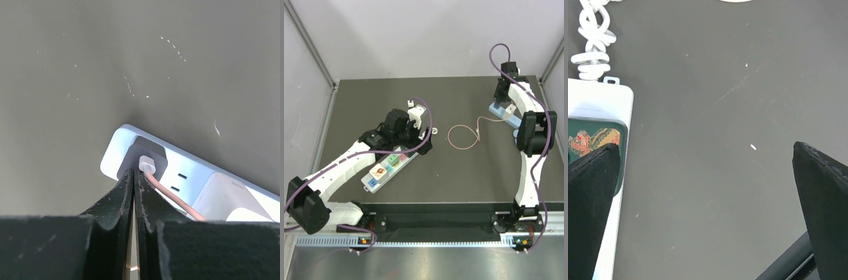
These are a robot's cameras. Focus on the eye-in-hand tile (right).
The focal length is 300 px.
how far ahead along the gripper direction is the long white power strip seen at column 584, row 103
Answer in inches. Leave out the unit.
3.7
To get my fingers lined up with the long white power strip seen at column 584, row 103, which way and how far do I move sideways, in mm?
left by 108
